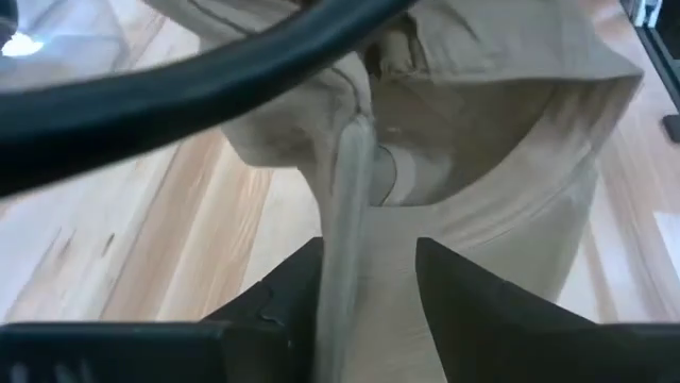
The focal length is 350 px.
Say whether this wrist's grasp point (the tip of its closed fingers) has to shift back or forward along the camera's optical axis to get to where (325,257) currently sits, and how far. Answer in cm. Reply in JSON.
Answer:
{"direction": "back", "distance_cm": 2.1}

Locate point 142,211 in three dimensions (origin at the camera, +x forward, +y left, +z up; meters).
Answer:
(0.237, 0.138, -0.011)

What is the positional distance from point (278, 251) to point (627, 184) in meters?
0.254

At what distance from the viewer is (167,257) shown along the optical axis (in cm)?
21.9

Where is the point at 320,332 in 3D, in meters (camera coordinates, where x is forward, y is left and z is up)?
(0.084, 0.005, -0.034)

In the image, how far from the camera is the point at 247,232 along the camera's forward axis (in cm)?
22.9

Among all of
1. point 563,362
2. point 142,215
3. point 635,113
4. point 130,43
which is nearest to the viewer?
point 563,362

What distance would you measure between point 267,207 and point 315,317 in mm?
163

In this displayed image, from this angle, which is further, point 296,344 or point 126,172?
point 126,172

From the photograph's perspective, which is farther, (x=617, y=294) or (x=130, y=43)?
(x=130, y=43)

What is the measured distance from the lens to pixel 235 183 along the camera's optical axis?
0.249 m

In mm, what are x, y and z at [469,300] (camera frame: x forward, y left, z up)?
(72, -27, -22)

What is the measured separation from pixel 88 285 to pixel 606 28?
504 millimetres

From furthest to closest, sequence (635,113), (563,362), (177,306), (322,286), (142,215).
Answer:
(635,113), (142,215), (177,306), (322,286), (563,362)

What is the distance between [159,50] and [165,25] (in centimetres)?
4.2

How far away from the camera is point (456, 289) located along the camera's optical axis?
0.256 feet

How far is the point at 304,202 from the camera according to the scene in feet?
0.789

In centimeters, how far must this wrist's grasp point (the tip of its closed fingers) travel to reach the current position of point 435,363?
9.9

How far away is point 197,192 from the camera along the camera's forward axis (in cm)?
24.5

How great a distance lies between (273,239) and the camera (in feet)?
0.741

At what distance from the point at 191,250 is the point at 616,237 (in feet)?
0.919

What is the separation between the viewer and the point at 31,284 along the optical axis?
210 millimetres

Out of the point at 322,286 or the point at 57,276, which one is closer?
the point at 322,286

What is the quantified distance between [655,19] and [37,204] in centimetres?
57.6

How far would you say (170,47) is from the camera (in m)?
0.333

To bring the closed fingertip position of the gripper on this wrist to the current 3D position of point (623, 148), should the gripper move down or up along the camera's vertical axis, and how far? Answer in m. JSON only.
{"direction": "up", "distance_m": 0.056}

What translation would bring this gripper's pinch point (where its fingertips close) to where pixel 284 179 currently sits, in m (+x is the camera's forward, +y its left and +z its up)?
(0.141, 0.052, 0.031)
